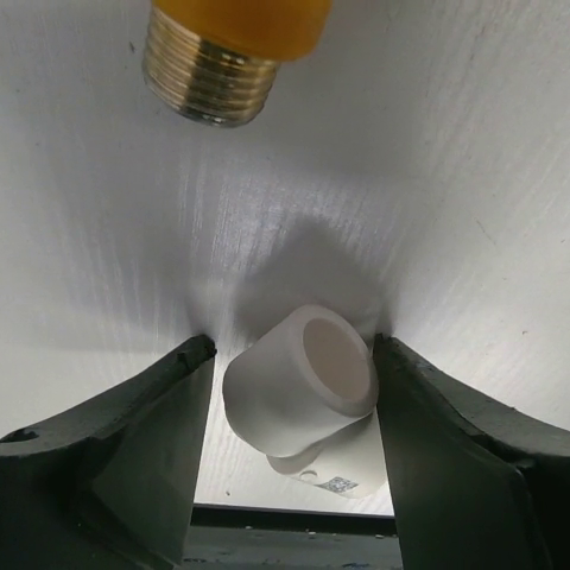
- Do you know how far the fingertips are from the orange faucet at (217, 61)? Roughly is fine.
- About 4 in straight-line.
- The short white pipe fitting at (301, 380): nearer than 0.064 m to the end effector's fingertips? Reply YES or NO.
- YES
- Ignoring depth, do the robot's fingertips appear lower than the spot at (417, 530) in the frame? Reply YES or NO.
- NO.
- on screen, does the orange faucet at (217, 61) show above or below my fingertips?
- In the picture, the orange faucet at (217, 61) is above the fingertips.
